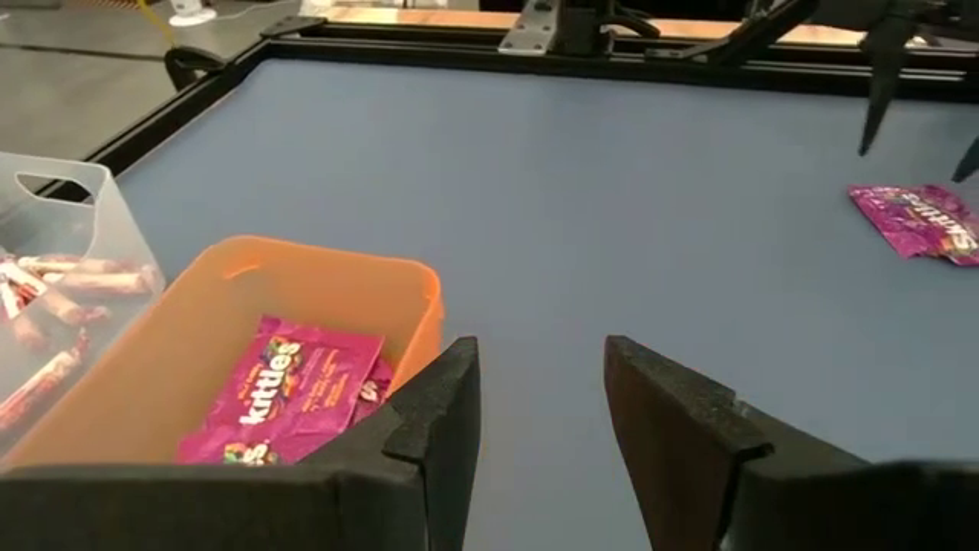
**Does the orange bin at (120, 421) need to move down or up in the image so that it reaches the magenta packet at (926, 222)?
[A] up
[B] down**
A

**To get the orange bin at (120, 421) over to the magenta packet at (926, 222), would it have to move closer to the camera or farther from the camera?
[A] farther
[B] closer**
A

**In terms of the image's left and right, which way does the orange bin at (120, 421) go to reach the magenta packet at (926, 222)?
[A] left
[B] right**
B

